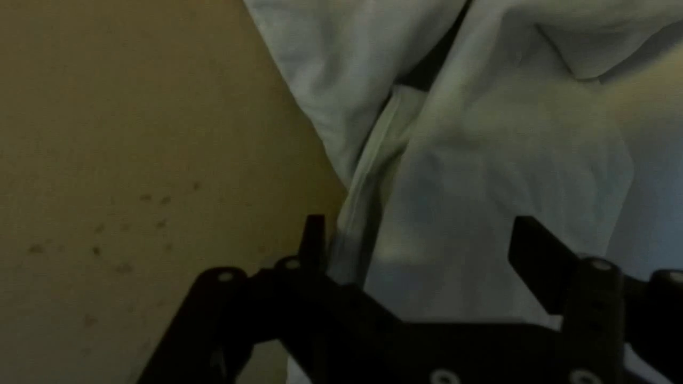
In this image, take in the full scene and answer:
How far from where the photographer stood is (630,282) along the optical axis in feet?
0.390

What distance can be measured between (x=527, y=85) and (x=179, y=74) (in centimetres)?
16.3

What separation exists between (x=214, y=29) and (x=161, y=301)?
0.329ft

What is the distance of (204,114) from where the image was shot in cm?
14.0

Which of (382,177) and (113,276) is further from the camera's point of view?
(382,177)

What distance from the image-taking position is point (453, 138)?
0.569ft

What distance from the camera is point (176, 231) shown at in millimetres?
143

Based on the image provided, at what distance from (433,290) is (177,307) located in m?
0.109

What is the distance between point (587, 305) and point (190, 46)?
13.9 centimetres

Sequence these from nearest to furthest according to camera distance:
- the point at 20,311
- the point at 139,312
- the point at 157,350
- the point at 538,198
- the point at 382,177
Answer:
the point at 157,350, the point at 20,311, the point at 139,312, the point at 382,177, the point at 538,198

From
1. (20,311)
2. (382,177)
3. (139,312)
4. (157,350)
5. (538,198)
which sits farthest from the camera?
(538,198)

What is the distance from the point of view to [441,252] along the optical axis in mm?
179

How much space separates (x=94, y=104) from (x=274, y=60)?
0.206 ft

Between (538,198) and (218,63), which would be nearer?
(218,63)

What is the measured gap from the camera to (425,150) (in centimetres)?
16.6

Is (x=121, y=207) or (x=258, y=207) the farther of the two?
(x=258, y=207)

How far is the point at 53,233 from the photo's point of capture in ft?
0.395

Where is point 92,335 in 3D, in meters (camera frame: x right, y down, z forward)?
(-0.086, 0.049, 0.134)

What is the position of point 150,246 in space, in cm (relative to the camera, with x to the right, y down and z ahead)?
(-6.9, 1.9, 13.9)

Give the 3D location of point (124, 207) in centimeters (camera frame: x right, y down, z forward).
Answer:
(-7.3, 0.4, 13.1)

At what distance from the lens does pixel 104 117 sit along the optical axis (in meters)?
0.122

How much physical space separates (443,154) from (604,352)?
0.108m

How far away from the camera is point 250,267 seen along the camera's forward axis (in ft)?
0.544
